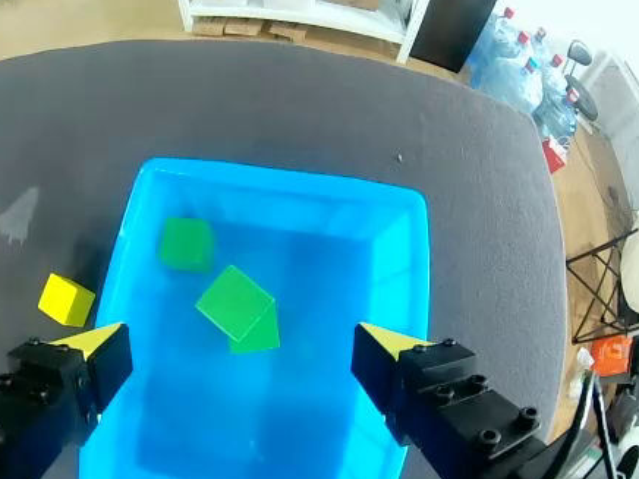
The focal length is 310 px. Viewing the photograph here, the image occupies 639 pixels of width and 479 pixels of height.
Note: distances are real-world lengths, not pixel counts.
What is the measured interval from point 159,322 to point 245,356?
0.065 metres

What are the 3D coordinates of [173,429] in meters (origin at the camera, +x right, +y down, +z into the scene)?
(-0.093, 0.137, 0.170)

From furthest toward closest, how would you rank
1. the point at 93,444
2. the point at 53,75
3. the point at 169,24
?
the point at 169,24
the point at 53,75
the point at 93,444

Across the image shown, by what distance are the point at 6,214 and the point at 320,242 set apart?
312mm

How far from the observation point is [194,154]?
23.9 centimetres

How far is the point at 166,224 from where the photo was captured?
0.629 feet

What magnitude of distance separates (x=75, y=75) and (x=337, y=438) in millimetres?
468

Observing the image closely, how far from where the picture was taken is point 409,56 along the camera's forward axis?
4.363 ft

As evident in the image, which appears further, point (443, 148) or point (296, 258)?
point (443, 148)

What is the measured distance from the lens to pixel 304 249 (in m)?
0.221

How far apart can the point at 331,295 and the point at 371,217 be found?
0.203 ft

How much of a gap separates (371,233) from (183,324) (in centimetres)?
14.5

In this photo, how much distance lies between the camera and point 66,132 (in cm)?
22.8

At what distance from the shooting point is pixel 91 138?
0.231 m

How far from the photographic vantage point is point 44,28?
3.827 feet

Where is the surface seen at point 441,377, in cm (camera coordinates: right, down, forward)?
(3.5, 3.8, 7.5)

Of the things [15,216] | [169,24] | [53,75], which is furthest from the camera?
[169,24]

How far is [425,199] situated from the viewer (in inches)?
10.12

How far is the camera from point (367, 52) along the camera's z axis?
1.301 meters

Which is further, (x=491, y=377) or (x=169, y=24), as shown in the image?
(x=169, y=24)

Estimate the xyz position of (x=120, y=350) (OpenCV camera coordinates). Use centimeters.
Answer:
(-6.5, 4.0, 8.5)

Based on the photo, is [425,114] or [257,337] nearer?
[257,337]

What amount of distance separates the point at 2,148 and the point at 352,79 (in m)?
0.422
